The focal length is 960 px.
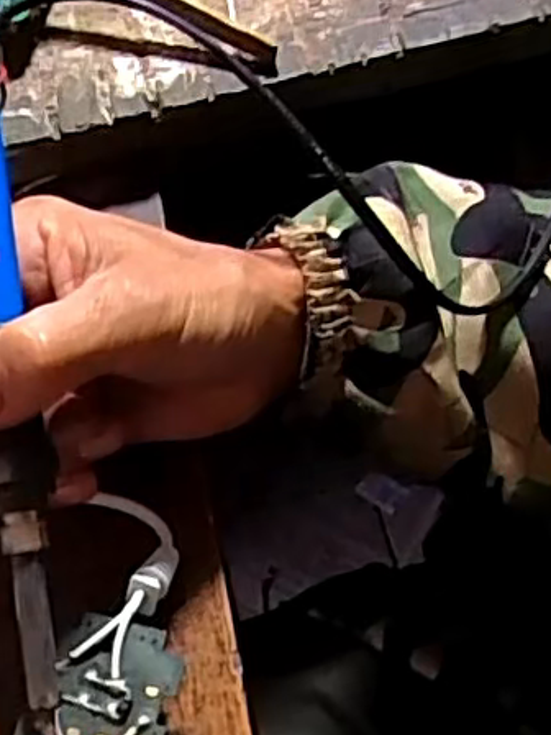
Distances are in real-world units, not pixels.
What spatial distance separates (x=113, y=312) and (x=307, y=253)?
0.08m

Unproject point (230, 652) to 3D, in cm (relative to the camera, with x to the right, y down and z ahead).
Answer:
(-1.4, 8.9, 30.3)

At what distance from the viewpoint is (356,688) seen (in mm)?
583

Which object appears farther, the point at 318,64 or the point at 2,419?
the point at 318,64

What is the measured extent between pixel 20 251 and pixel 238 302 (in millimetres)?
67

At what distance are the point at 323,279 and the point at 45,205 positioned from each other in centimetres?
9.2

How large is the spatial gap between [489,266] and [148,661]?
7.06 inches

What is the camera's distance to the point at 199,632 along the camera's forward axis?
30.7cm

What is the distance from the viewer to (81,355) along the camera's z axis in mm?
260

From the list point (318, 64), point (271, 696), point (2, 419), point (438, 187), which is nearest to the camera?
point (2, 419)

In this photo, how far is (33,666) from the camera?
266 mm

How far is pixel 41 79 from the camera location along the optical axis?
40.3 cm

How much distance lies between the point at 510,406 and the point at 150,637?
0.16 meters

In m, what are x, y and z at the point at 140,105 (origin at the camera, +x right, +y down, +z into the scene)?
(-0.054, -0.105, 0.388)

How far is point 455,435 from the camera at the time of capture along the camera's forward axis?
13.24 inches

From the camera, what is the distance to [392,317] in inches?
12.75

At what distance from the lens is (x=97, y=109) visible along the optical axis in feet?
1.27

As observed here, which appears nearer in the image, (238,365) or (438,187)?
(238,365)

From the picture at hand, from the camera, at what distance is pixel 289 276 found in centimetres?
31.5

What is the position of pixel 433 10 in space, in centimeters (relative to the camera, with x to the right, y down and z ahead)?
(6.6, -14.9, 40.0)

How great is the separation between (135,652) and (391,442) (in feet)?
0.37

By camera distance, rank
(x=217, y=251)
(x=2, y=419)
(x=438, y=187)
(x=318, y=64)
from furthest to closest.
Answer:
(x=318, y=64) → (x=438, y=187) → (x=217, y=251) → (x=2, y=419)

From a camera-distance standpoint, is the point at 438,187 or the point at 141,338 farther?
the point at 438,187
